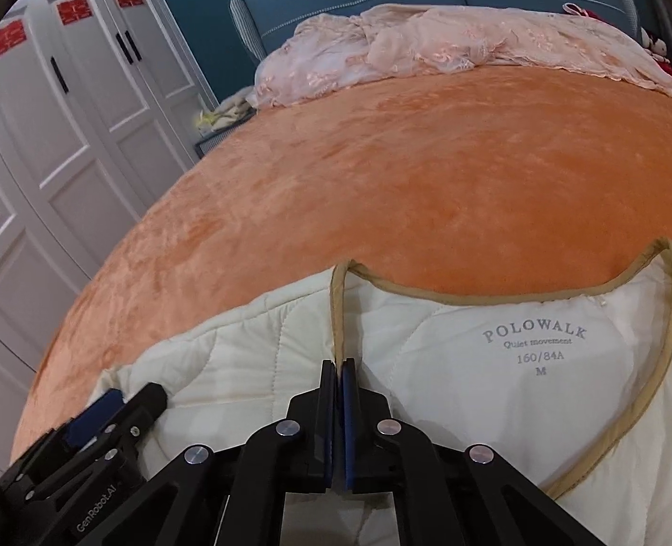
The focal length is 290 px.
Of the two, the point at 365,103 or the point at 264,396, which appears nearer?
the point at 264,396

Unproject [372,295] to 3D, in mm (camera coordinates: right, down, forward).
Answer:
(17, 11, 140)

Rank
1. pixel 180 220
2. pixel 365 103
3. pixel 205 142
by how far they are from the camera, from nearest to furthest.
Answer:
pixel 180 220
pixel 365 103
pixel 205 142

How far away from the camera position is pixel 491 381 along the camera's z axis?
0.288 ft

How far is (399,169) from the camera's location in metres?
0.24

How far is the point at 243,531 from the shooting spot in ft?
0.12

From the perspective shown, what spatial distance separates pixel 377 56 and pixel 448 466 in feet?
2.89

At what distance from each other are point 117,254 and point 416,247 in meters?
0.46

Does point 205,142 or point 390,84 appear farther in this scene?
point 205,142

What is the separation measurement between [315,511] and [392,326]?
0.08 meters

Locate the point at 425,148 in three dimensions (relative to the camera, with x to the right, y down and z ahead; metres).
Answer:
(0.085, -0.121, 0.255)

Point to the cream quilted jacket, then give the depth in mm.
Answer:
(505, 396), 82 mm

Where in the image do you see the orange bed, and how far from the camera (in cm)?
[434, 167], 22.2 cm

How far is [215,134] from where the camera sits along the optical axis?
124.7cm

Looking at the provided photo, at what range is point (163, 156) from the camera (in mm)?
1136

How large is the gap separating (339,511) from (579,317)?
0.12 m

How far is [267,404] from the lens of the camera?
4.45 inches

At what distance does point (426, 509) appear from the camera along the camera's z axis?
4.3cm

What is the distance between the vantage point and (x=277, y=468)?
0.06 m
